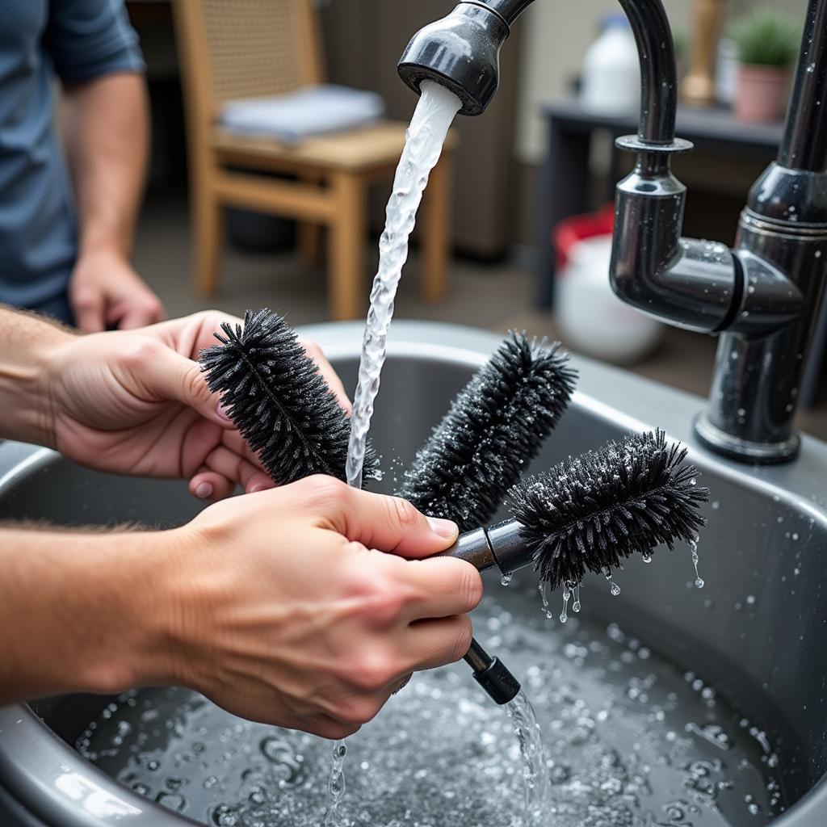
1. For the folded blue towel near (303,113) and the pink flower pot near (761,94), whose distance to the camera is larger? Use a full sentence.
When the folded blue towel near (303,113) and the pink flower pot near (761,94) are compared by camera distance, the farther is the folded blue towel.
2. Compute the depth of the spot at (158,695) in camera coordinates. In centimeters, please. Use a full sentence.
From the lens, the spot at (158,695) is about 136.1cm away.
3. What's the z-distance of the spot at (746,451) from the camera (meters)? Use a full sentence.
From the lens, the spot at (746,451) is about 1.344m away.
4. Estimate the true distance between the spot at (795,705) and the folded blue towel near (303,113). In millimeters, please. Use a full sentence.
The Euclidean distance from the spot at (795,705) to the folded blue towel near (303,113) measures 1770mm.
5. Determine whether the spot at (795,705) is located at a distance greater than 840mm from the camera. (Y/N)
Y.
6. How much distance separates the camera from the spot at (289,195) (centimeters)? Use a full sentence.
Relative to the camera, the spot at (289,195) sits at a depth of 270.1cm.
